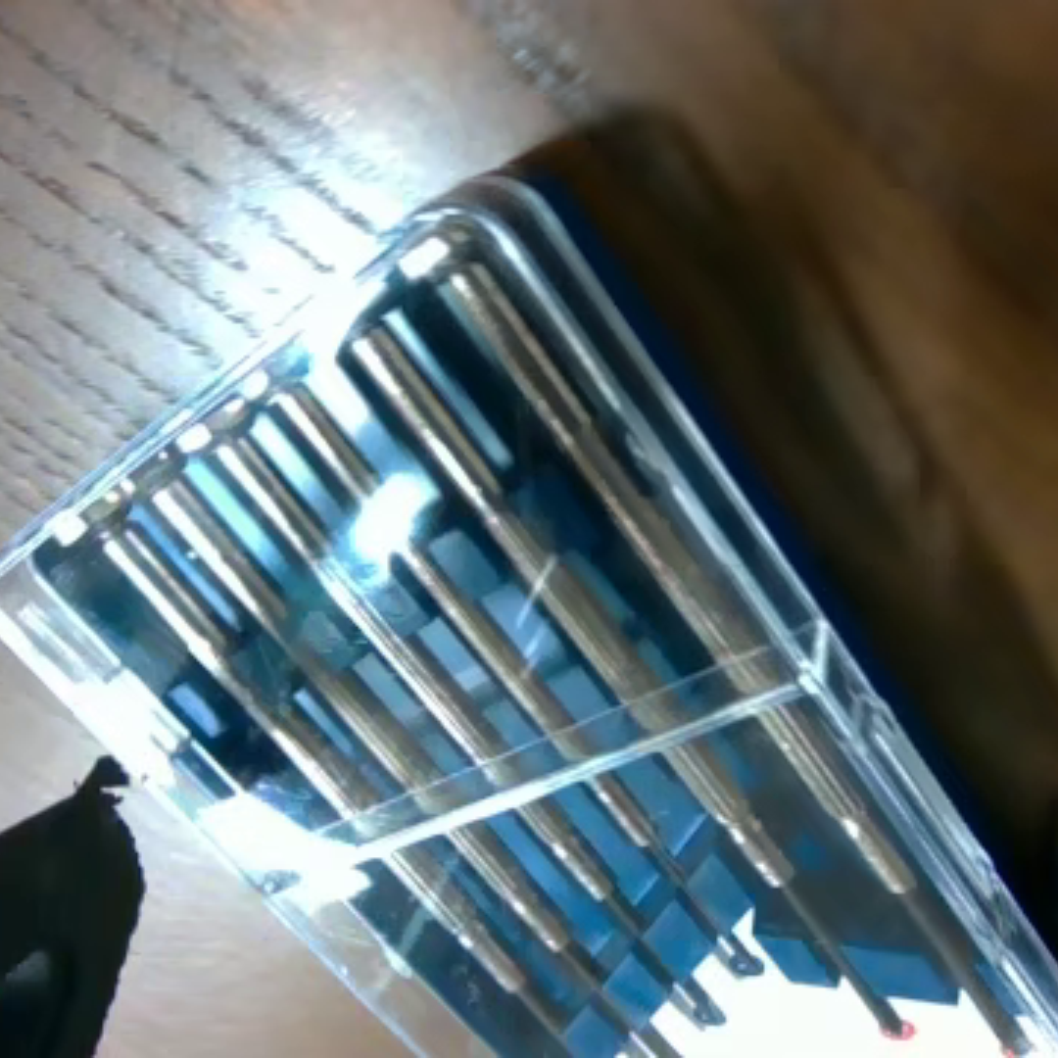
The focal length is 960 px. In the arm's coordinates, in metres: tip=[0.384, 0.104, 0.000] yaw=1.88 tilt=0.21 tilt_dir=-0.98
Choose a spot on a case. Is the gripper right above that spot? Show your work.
Case: pixel (409, 606)
Spot straight below the gripper: (588, 844)
Error right in the picture ≈ -0.018 m
Error up in the picture ≈ 0.027 m
Picture right, in the arm's axes = (cos(yaw), sin(yaw)) = (cos(1.88), sin(1.88)) = (-0.304, 0.953)
Picture up, in the arm's axes = (-sin(yaw), cos(yaw)) = (-0.953, -0.304)
Move = error right × picture right + error up × picture up = -0.018 × (-0.304, 0.953) + 0.027 × (-0.953, -0.304) = (-0.020, -0.025) m
New position = tip + move = (0.384, 0.104) + (-0.020, -0.025) = (0.364, 0.079) m
Length of the move = √((-0.020)² + (-0.025)²) = 0.032 m
Lined up (within 0.02 m)? 0.032 ≥ 0.02, so no
